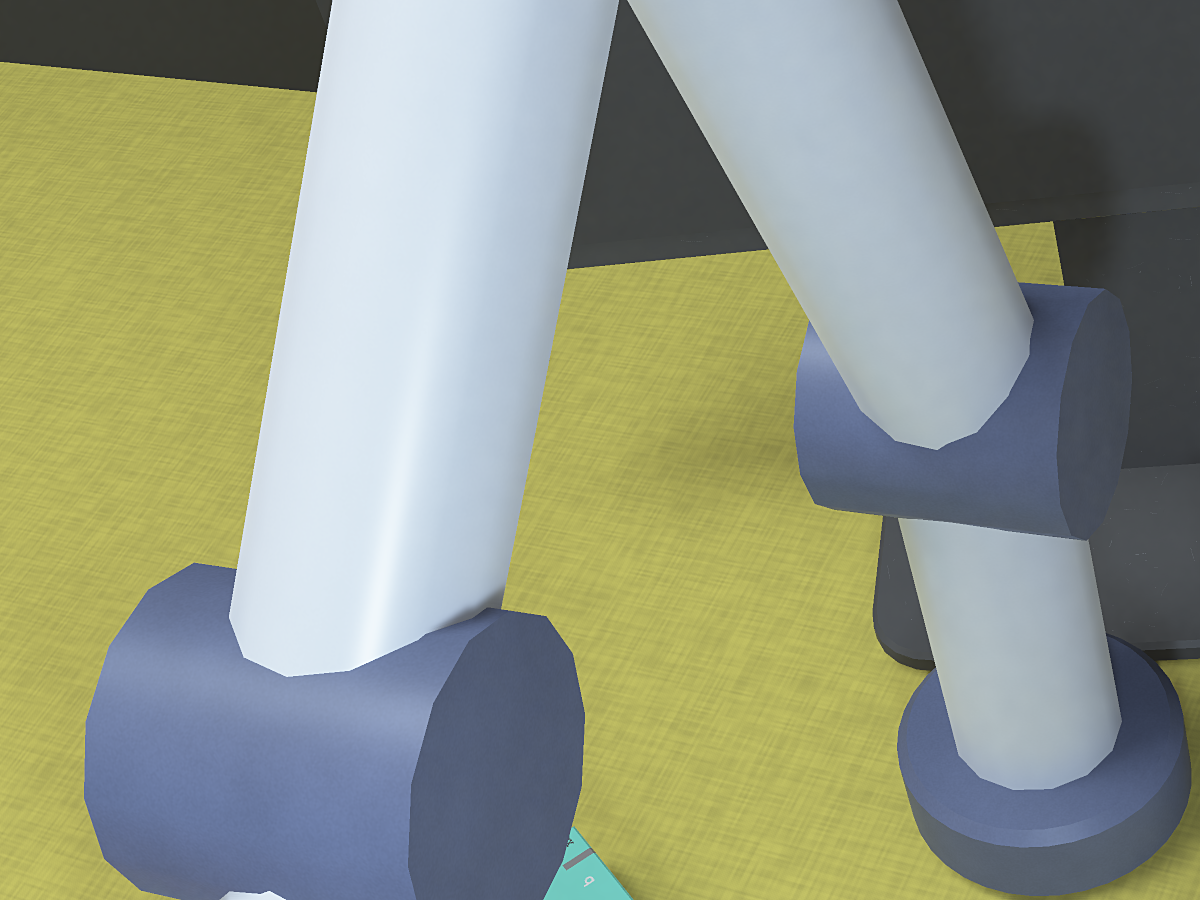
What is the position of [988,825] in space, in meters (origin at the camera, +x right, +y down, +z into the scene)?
(0.128, 0.124, 0.824)

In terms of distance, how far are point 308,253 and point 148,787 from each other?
0.116 m

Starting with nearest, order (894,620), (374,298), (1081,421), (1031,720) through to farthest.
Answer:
(374,298) → (1081,421) → (1031,720) → (894,620)

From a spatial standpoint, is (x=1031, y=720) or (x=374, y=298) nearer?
(x=374, y=298)

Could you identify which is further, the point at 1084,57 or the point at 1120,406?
the point at 1084,57

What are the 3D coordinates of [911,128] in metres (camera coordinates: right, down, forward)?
(0.076, -0.078, 0.610)

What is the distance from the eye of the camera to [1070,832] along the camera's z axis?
0.816 metres

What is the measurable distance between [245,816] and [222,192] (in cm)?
80.5

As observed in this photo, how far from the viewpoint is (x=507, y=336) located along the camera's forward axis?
49.6 cm

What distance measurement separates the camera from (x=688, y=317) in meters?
1.107

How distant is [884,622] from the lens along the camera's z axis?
3.064ft

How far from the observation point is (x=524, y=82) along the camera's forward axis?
0.480m

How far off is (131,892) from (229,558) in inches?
6.83

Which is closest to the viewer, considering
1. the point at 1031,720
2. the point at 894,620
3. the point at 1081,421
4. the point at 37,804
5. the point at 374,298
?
the point at 374,298

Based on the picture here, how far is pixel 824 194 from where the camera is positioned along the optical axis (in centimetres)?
61.1

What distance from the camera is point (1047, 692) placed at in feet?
2.617

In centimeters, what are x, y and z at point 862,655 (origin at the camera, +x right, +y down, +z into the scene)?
(9.8, 7.7, 93.9)

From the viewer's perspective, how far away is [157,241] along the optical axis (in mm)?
1258

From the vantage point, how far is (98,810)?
1.723ft

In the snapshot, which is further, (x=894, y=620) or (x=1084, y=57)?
(x=894, y=620)

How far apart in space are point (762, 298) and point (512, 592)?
0.617 feet

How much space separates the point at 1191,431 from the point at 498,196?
1.696 feet

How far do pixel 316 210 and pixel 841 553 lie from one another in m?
0.515
